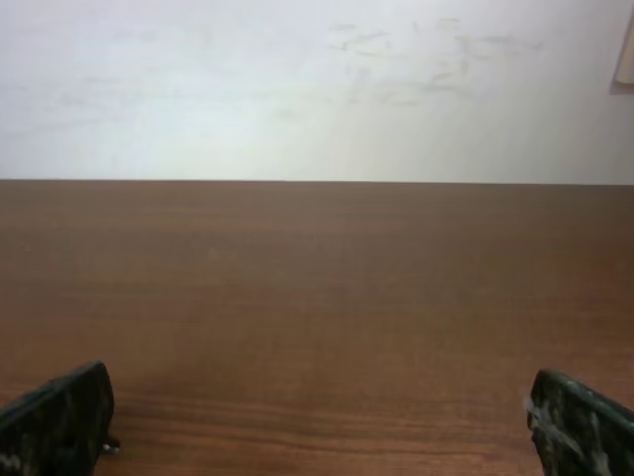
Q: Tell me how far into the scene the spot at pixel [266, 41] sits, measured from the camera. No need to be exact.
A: about 0.54 m
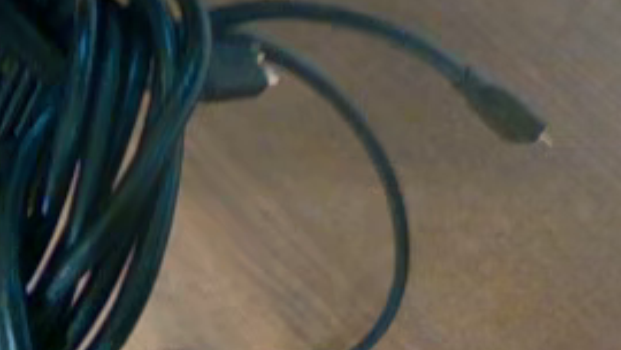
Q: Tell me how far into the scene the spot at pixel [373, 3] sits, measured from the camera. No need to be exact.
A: about 0.46 m
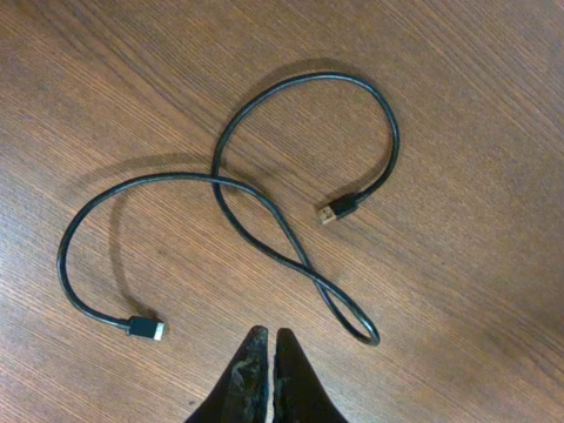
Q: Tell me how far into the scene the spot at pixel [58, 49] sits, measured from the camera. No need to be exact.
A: about 0.27 m
